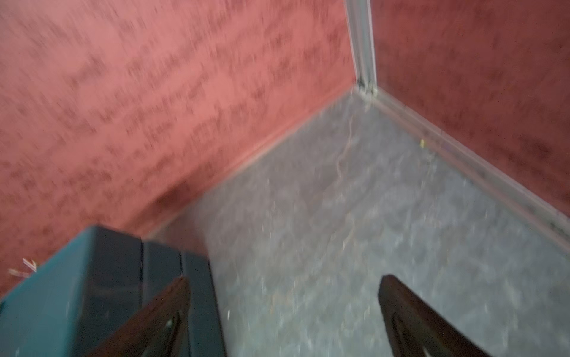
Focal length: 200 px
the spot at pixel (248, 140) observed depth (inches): 20.9
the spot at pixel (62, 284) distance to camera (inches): 9.6
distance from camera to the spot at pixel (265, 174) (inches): 19.3
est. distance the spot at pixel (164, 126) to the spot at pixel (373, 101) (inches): 18.4
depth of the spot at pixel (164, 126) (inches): 16.8
